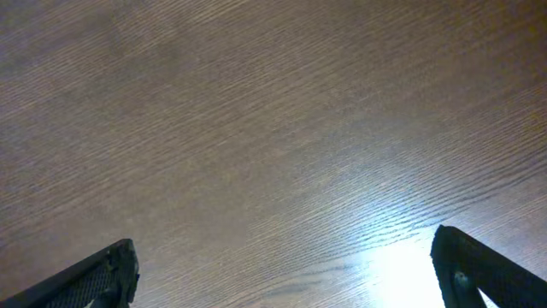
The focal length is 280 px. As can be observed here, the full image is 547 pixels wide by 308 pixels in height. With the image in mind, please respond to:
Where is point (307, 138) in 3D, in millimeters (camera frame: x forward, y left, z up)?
(265, -35, 14)

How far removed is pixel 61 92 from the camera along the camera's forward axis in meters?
0.25

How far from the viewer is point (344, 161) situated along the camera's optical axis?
26.8 cm

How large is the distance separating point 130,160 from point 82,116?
0.192 feet

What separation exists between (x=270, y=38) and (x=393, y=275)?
263 millimetres

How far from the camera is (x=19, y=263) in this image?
26.3cm

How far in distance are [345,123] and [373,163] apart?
0.157 feet

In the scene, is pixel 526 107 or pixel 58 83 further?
pixel 526 107

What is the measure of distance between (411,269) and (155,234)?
258 mm

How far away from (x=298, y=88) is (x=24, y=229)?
29.2cm

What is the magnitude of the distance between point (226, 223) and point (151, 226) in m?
0.07

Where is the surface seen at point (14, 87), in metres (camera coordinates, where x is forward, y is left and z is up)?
(0.249, 0.233, 0.059)

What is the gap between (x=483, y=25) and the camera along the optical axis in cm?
26.4

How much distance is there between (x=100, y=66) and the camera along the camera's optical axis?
251mm

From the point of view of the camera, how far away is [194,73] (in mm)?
255

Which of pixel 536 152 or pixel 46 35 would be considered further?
pixel 536 152

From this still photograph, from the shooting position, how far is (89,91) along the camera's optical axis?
0.828ft

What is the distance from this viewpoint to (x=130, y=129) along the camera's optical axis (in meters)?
0.26

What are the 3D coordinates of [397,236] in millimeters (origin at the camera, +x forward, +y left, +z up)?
(277, -127, -84)

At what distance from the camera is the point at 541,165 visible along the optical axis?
0.28 m
